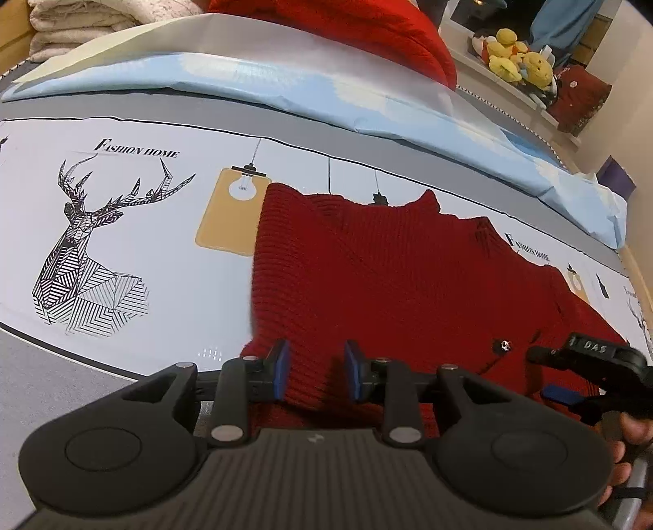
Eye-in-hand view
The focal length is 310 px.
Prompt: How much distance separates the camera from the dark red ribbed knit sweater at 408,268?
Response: Around 11.0 inches.

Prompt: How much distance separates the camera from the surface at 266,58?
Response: Around 18.9 inches.

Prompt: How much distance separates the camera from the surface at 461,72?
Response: Around 35.5 inches.

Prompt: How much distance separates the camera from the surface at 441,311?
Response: Around 10.3 inches.

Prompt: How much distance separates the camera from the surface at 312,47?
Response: Around 19.1 inches.

